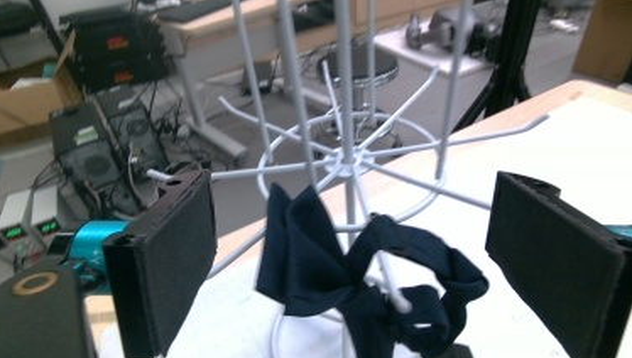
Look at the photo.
the spot at (529, 2) distance to camera:
1.25 metres
closer: the spot at (142, 286) or the spot at (492, 103):
the spot at (142, 286)
camera range to the spot at (266, 105):
2.08 metres
